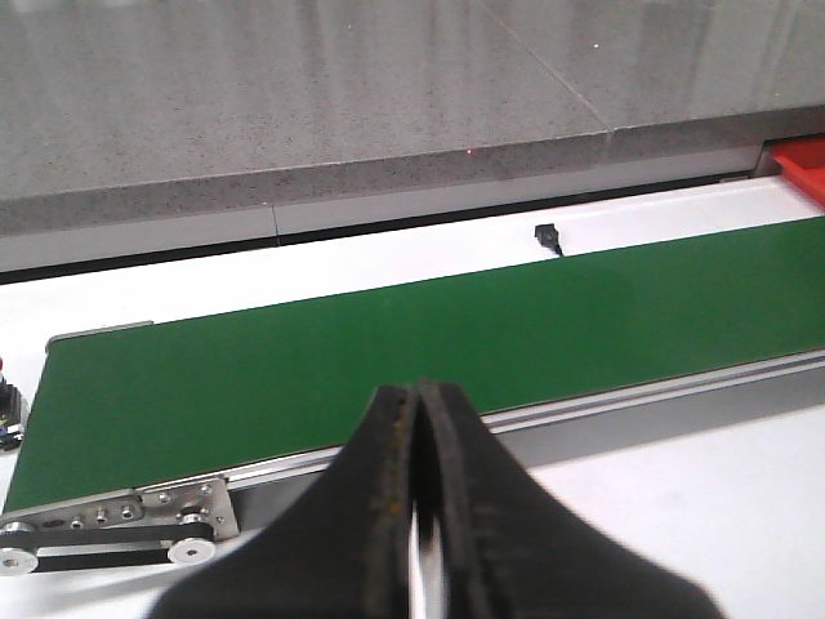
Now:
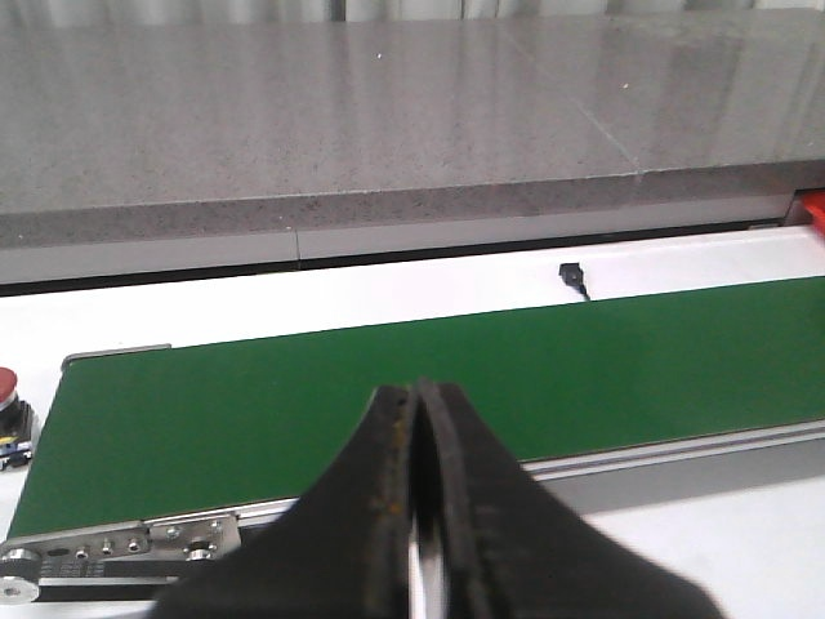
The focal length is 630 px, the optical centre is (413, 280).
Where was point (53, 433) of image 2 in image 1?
[42, 412]
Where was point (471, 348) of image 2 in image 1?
[448, 310]
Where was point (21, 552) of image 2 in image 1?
[17, 525]
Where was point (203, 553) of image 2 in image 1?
[195, 517]
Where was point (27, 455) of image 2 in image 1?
[18, 438]
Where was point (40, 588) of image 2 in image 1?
[38, 559]
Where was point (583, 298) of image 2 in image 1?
[559, 256]
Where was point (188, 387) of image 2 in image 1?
[172, 361]
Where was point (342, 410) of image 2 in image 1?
[324, 375]
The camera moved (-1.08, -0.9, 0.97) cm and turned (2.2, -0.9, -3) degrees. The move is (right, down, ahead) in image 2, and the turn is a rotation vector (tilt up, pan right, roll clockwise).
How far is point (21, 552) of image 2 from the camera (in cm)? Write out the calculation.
In image 1: (17, 525)
Lens distortion: small
Without the rotation = (17, 525) rotated by (-2.2, 0.9, 3) degrees = (12, 530)
Shift in y = 530 - 552 = -22 px
Pixels from centre = 530 - 280 = 250 px
Depth = (focal length × move down - pixels from centre × move ahead) / shift = (630 × (-0.9) - 250 × 0.97) / (-22) = (-567 - 242.5) / (-22) = -809.5 / (-22) = 36.8 cm
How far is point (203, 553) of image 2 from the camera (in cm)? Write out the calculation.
In image 1: (195, 517)
Lens distortion: small
Without the rotation = (195, 517) rotated by (-2.2, 0.9, 3) degrees = (190, 532)
Shift in y = 532 - 553 = -21 px
Pixels from centre = 532 - 280 = 252 px
Depth = (focal length × move down - pixels from centre × move ahead) / shift = (630 × (-0.9) - 252 × 0.97) / (-21) = (-567 - 244.44) / (-21) = -811.44 / (-21) = 38.6 cm
